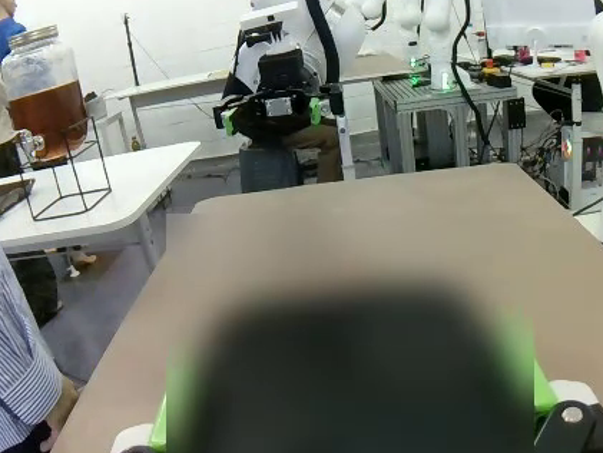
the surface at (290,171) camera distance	2.5 meters
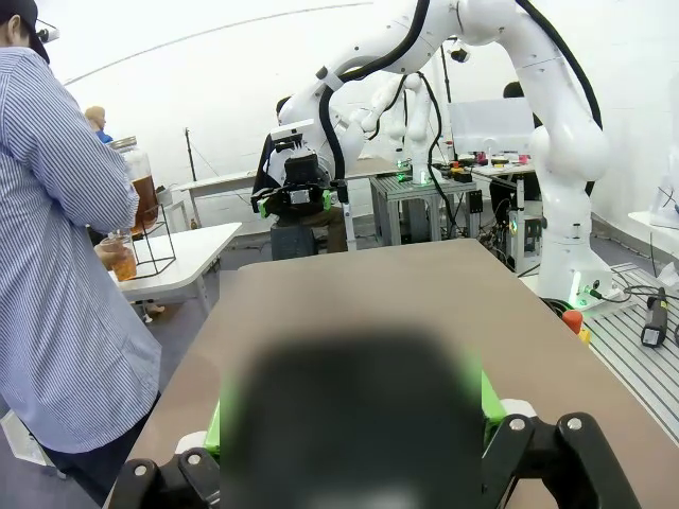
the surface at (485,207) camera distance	2.9 meters
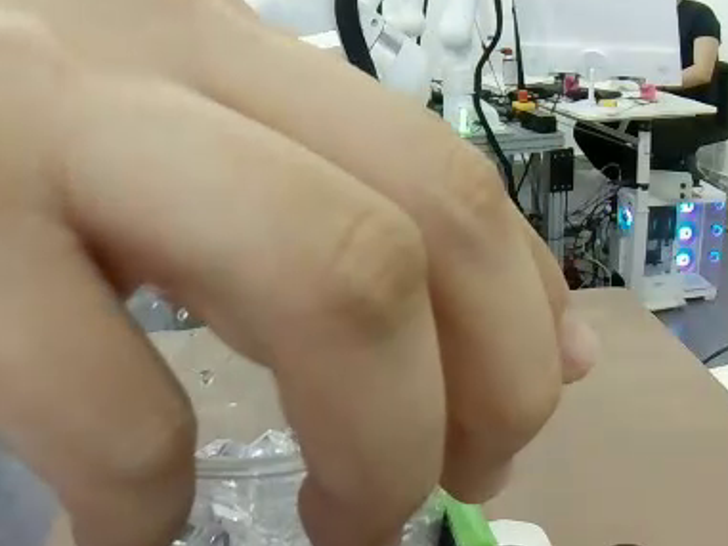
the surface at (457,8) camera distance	2.1 meters
